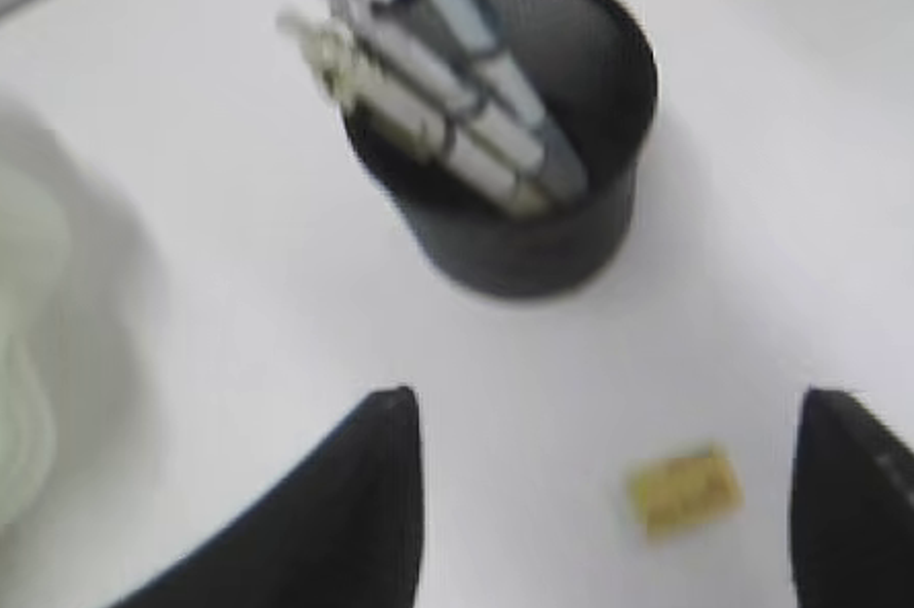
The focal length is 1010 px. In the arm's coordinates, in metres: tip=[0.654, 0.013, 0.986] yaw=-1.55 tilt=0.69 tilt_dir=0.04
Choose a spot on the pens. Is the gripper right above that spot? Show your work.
Pens: at (440, 74)
Going straight down, the gripper lands at: (600, 511)
Offset right in the image ≈ -0.041 m
Offset up in the image ≈ 0.104 m
Image right, in the arm's axes = (cos(yaw), sin(yaw)) = (cos(-1.55), sin(-1.55)) = (0.021, -1.000)
Image up, in the arm's axes = (-sin(yaw), cos(yaw)) = (1.000, 0.021)
Move = offset right × image right + offset up × image up = -0.041 × (0.021, -1.000) + 0.104 × (1.000, 0.021) = (0.103, 0.043) m
Target = tip + move = (0.654, 0.013) + (0.103, 0.043) = (0.757, 0.056) m
Distance to move = √(0.103² + 0.043²) = 0.112 m
Lined up (within 0.02 m)? 0.112 ≥ 0.02, so no
